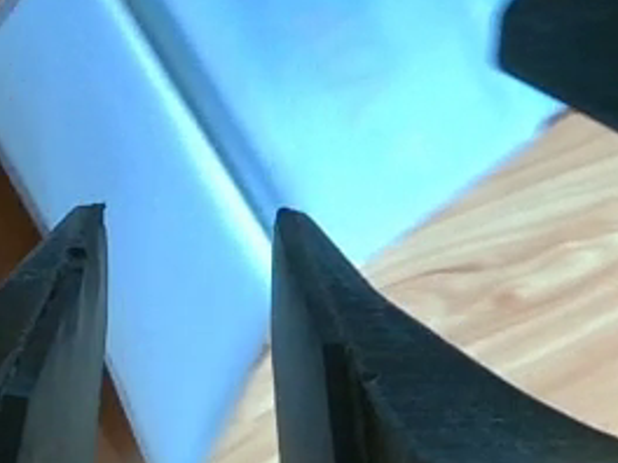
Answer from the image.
point [502, 330] vs point [289, 54] closest ... point [289, 54]
lens-to-point [76, 242] distance ... 12.5 cm
point [3, 429] vs point [476, 125] nearer camera ... point [3, 429]
larger camera distance point [76, 22] or point [424, 263] ... point [424, 263]
